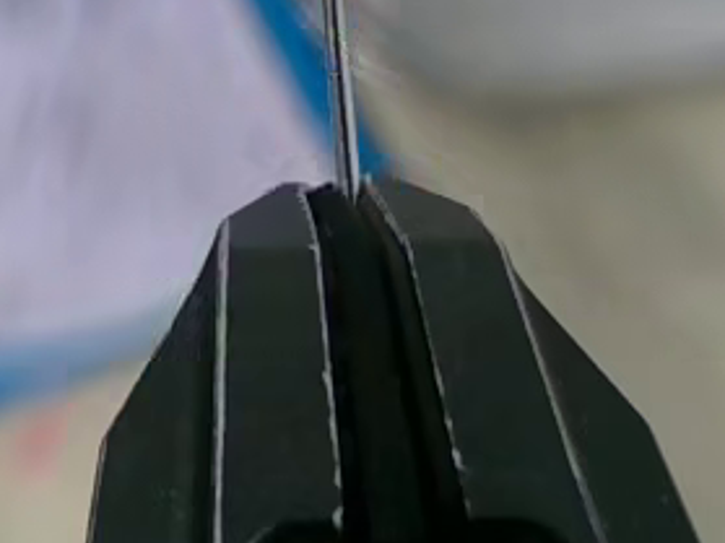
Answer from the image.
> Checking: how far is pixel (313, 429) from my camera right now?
Approximately 6.3 cm
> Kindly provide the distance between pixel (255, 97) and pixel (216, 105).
Approximately 0.8 cm
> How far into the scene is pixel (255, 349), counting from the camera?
Approximately 6.7 cm
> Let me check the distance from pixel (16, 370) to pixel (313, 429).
Approximately 12.8 cm
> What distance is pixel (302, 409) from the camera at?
Approximately 6.4 cm
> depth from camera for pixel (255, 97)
Approximately 20.3 cm
